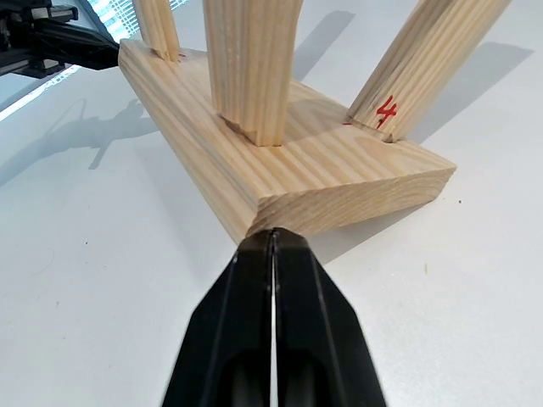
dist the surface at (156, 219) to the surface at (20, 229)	17.7 centimeters
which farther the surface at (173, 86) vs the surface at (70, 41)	the surface at (70, 41)
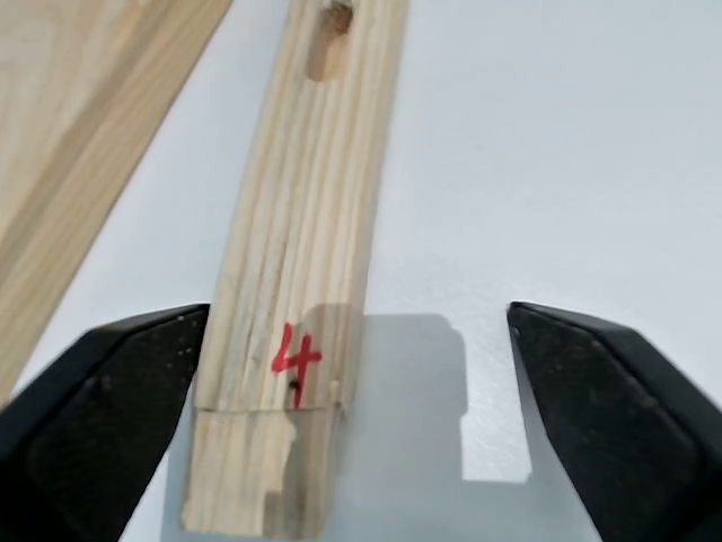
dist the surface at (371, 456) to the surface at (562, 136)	11.8 centimeters
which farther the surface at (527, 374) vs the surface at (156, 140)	the surface at (156, 140)
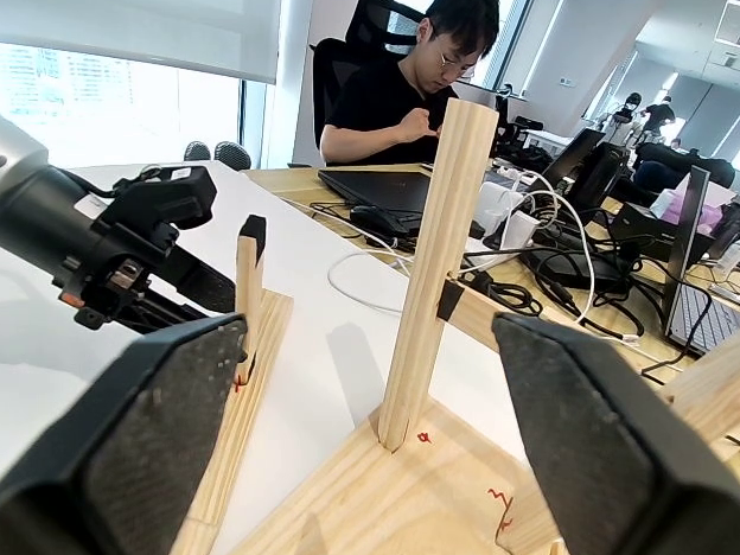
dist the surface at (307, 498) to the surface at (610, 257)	76.3 centimeters
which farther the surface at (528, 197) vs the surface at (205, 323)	the surface at (528, 197)
